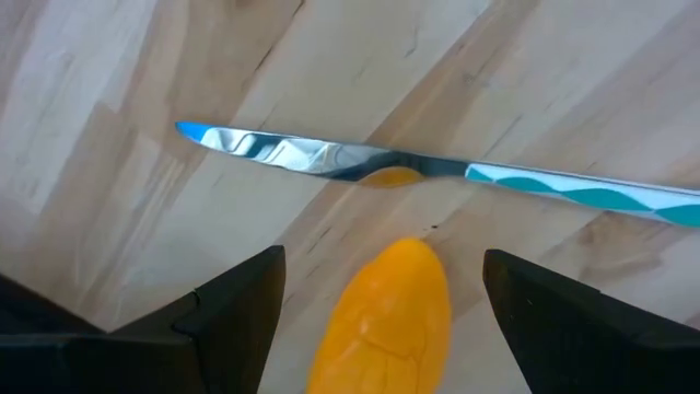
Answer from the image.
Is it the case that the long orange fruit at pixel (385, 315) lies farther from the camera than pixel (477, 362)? nope
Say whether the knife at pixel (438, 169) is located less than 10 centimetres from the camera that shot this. nope
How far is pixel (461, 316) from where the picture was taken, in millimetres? Pixel (461, 316) sits about 176 millimetres away.
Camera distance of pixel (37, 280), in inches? I'd say 7.0 inches.
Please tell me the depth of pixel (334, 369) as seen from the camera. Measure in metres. 0.127 metres from the camera.
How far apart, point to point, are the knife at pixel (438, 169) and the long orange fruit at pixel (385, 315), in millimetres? Best guess: 59 millimetres.
